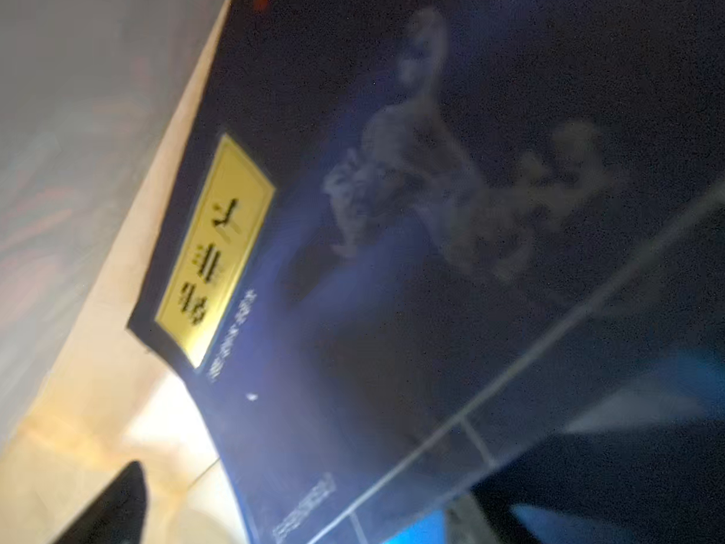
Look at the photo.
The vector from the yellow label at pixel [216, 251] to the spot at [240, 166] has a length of 1.1 in.
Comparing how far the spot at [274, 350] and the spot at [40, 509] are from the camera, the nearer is the spot at [274, 350].
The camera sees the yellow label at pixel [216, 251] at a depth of 4.8 in.
